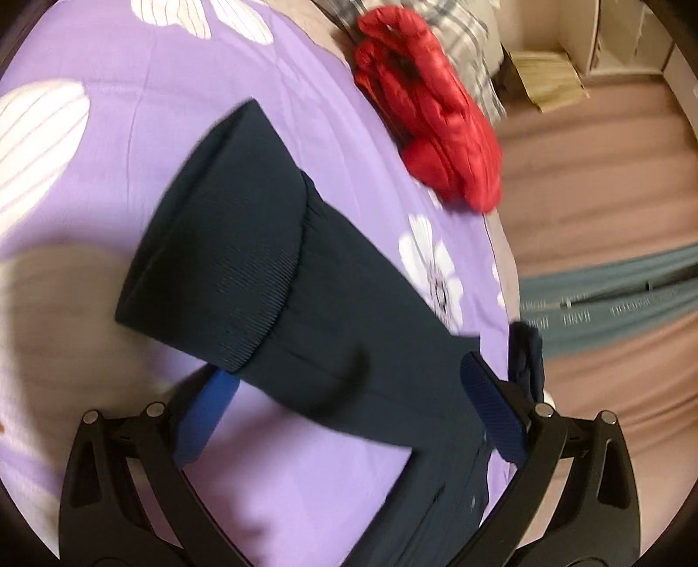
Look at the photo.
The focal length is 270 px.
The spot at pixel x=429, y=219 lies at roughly 39.6 cm from the camera.
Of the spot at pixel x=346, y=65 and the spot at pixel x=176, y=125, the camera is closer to the spot at pixel x=176, y=125.
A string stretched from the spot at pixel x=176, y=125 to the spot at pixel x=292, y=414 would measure 14.4 cm.
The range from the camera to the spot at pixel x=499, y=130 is 115.2 cm.
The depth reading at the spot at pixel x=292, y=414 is 11.5 cm.
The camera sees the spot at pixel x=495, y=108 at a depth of 80.9 cm.
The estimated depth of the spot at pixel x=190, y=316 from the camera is 8.0 cm.
